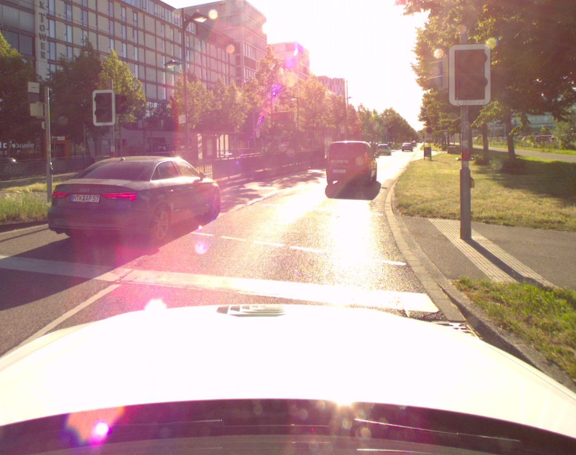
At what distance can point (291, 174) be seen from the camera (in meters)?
22.7

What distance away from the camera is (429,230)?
8.05 meters

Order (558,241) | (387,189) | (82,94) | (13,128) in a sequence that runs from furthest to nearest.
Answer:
(82,94) > (13,128) > (387,189) > (558,241)

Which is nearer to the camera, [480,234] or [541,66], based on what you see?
[480,234]

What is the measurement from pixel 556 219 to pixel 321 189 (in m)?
7.95

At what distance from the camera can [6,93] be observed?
31902 millimetres

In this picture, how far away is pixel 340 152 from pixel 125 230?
1154cm

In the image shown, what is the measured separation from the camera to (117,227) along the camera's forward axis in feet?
18.5

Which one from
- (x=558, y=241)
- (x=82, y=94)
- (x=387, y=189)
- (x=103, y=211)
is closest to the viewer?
(x=103, y=211)

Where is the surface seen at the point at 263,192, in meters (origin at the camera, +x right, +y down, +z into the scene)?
(-0.90, -1.21, 14.20)

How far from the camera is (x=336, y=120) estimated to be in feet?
140

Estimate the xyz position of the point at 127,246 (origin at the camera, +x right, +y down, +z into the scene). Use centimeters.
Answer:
(-237, 27, 601)

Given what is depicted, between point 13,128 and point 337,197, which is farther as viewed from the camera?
point 13,128

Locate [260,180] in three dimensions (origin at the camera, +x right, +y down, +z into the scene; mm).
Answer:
(-1336, -2179, 19145)

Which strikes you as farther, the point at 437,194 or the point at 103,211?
the point at 437,194

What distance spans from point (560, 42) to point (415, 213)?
625cm

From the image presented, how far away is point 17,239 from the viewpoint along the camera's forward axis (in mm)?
6628

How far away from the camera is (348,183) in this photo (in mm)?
17610

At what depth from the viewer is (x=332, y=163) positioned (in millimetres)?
16219

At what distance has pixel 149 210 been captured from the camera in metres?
6.48

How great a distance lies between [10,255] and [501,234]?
787 cm

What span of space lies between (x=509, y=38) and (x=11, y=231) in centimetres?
1459

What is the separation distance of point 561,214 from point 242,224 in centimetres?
654
